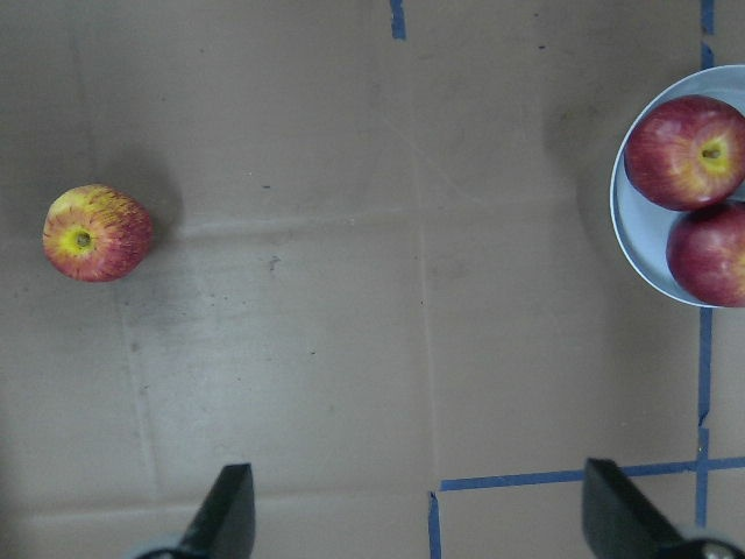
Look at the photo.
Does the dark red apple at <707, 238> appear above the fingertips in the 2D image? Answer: Yes.
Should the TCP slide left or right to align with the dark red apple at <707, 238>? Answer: Right for the dark red apple at <707, 238>.
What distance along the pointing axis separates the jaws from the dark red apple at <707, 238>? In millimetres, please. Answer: 228 millimetres in the pointing direction.
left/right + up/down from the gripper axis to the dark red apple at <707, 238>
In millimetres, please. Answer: The gripper should go 219 millimetres right and 65 millimetres up.
